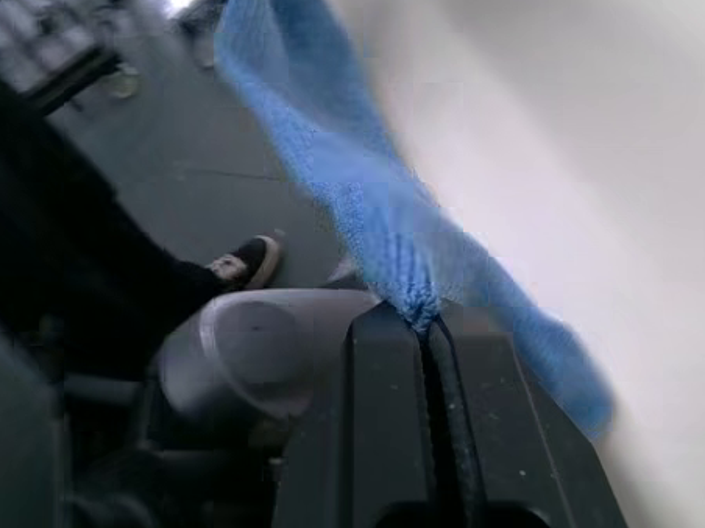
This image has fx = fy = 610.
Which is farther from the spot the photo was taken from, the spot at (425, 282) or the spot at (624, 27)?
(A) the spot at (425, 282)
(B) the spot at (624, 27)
(B) the spot at (624, 27)
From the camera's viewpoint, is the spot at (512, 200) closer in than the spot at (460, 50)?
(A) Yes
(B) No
(A) Yes
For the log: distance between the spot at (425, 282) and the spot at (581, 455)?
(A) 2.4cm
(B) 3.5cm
(B) 3.5cm
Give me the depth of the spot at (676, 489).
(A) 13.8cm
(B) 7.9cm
(A) 13.8cm
